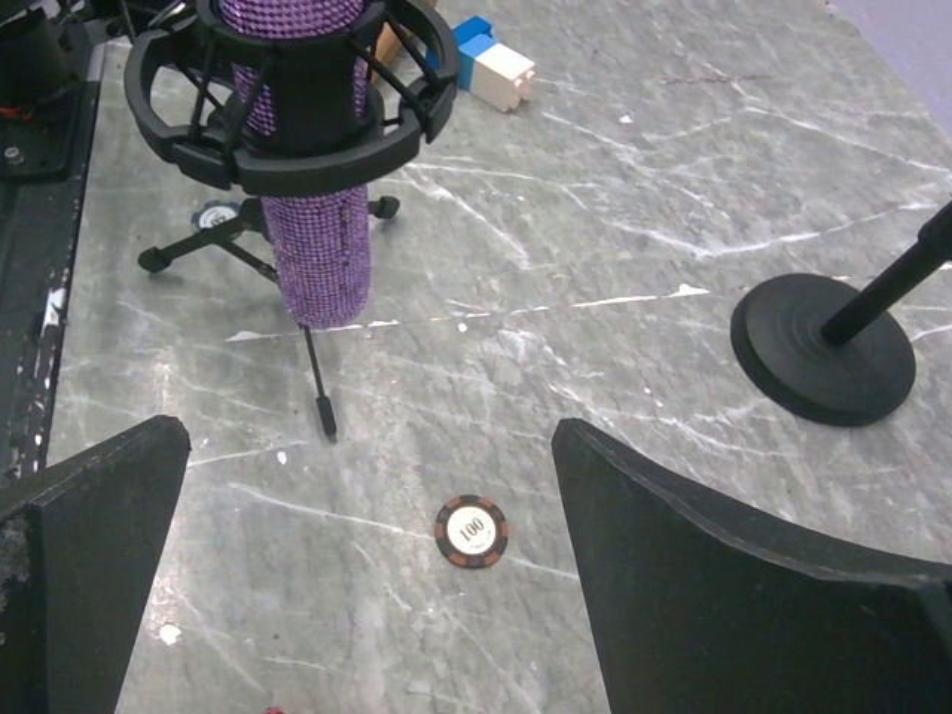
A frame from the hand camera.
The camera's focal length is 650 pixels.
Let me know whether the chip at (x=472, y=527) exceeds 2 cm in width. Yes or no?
Yes
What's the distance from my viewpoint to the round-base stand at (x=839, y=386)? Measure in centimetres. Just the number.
38.9
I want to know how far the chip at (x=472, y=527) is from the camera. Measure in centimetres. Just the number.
35.2
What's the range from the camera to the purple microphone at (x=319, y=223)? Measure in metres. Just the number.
0.228
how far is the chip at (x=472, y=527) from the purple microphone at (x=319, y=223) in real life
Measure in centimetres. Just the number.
20.0
